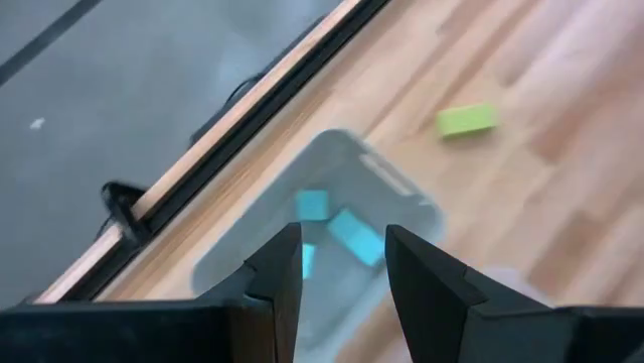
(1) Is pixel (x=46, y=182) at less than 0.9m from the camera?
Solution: no
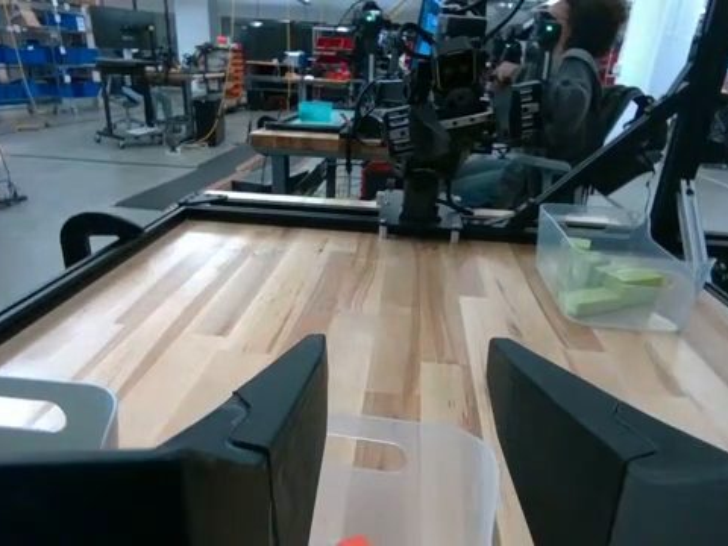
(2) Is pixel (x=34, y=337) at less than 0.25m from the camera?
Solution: no
